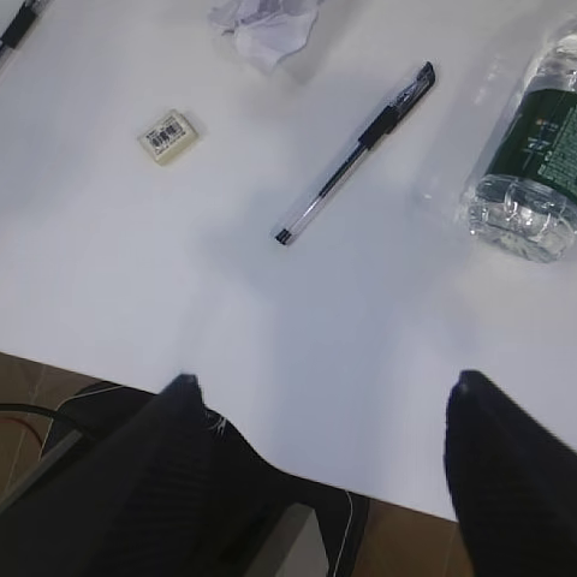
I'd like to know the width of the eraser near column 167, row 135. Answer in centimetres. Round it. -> approximately 3 centimetres
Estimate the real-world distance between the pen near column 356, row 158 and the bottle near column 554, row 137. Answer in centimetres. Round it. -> approximately 12 centimetres
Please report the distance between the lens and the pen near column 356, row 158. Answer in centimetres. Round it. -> approximately 38 centimetres
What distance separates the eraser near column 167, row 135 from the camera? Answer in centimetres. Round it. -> approximately 39 centimetres
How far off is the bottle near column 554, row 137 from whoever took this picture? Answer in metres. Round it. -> approximately 0.31 metres
